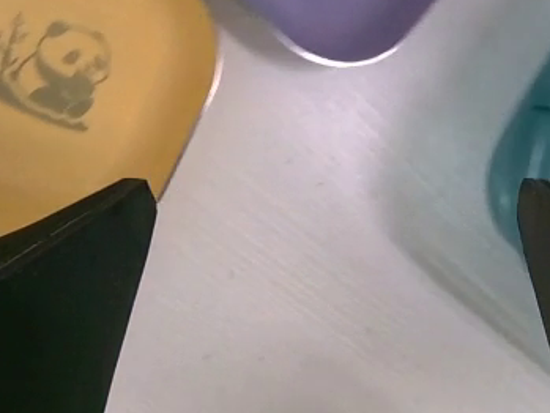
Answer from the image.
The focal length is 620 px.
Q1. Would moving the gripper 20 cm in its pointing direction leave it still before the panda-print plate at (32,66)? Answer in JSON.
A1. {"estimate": false}

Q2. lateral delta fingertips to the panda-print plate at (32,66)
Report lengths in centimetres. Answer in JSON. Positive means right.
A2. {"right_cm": -14.9}

